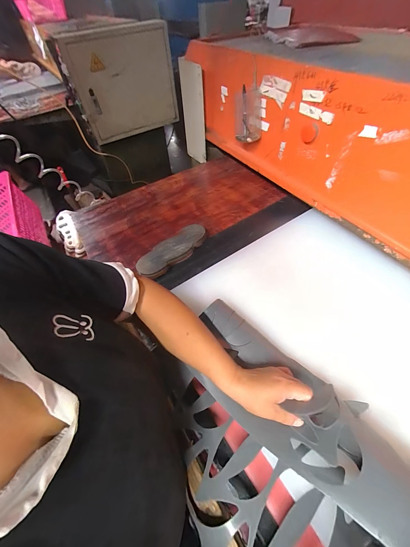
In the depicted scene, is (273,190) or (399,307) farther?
(273,190)

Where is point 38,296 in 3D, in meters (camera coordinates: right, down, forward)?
(-0.155, 0.022, 0.221)

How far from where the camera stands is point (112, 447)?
7.88 inches

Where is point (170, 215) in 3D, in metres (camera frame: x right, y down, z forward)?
(-0.111, -0.188, 0.768)

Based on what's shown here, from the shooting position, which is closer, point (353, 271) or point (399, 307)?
point (399, 307)

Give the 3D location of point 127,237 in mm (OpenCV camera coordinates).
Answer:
(-237, -111, 726)

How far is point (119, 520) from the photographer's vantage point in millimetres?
175

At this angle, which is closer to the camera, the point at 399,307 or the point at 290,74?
the point at 399,307

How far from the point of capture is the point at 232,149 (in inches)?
32.34

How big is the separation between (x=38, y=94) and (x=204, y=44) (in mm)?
1718

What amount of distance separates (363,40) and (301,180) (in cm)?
40.7

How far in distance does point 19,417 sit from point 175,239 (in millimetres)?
535

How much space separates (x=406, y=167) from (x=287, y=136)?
0.288m

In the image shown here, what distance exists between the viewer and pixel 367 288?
50.3 centimetres

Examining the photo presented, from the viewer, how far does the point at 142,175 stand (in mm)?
1875

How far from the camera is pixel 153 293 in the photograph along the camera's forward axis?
365 millimetres

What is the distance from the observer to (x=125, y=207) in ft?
2.676

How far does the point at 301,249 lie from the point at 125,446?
0.531m

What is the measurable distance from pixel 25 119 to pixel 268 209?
2.061 meters

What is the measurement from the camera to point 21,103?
177.5 cm

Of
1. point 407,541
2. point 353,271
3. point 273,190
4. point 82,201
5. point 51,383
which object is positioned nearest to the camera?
point 51,383

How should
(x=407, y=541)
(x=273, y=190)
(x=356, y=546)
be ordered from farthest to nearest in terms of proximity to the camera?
(x=273, y=190) → (x=356, y=546) → (x=407, y=541)

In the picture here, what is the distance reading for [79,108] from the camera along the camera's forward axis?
1.465 metres
